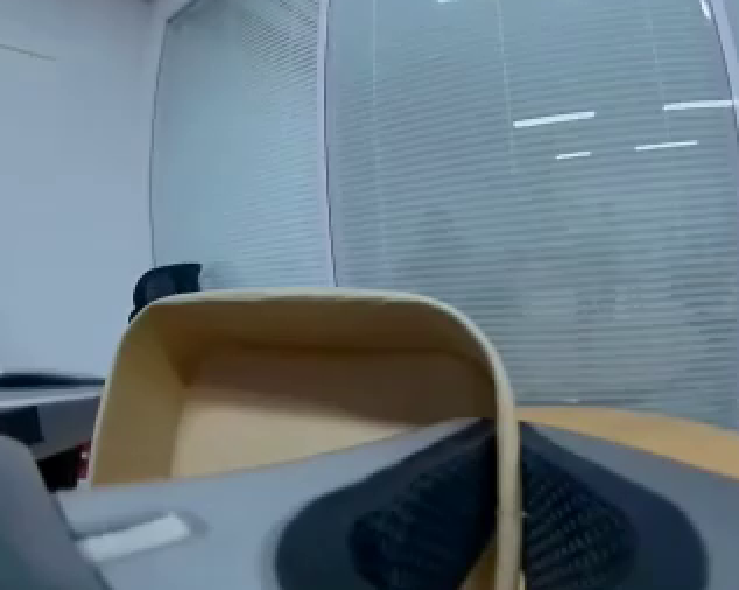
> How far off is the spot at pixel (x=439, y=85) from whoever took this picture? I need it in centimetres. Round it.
I'd say 82 cm.
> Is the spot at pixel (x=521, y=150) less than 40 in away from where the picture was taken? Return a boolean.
True
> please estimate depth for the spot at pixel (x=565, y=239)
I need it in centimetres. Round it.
71 cm, roughly.
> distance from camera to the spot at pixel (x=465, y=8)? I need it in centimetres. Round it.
Maybe 74 cm.
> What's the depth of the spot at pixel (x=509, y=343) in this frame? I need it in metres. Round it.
Estimated at 0.83 m.
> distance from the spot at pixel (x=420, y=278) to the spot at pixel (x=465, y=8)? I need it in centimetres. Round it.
About 75 cm apart.
